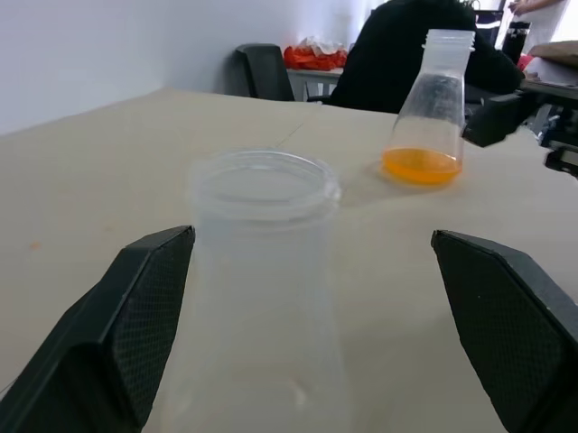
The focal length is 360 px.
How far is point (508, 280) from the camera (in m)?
0.068
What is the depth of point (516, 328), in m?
0.066
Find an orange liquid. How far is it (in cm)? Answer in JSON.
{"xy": [414, 166], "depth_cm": 40.6}
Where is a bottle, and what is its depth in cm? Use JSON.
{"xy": [424, 151], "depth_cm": 39.4}
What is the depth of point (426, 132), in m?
0.385
